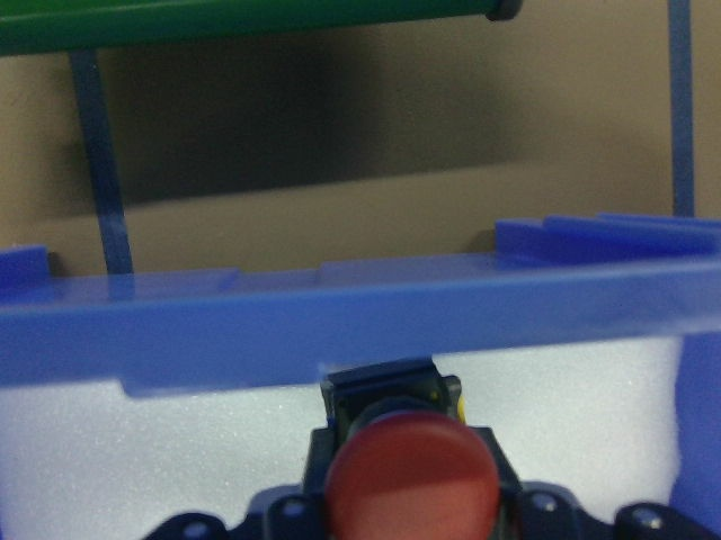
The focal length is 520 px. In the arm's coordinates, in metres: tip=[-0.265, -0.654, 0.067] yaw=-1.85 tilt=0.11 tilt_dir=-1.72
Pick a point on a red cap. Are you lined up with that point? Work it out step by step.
Red cap: at (411, 479)
Going straight down, the gripper lands at: (401, 458)
Error right in the picture ≈ -0.004 m
Error up in the picture ≈ 0.015 m, ignoring height (the point only appears below the landing spot because of the viewpoint)
Picture right, in the arm's axes = (cos(yaw), sin(yaw)) = (cos(-1.85), sin(-1.85)) = (-0.276, -0.961)
Picture up, in the arm's axes = (-sin(yaw), cos(yaw)) = (0.961, -0.276)
Move = error right · picture right + error up · picture up = -0.004 · (-0.276, -0.961) + 0.015 · (0.961, -0.276) = (0.016, 0.000) m
Target = tip + move = (-0.265, -0.654) + (0.016, 0.000) = (-0.249, -0.654) m
Distance to move = √(0.016² + 0.000²) = 0.016 m
Lined up (within 0.02 m)? 0.016 < 0.02, so yes
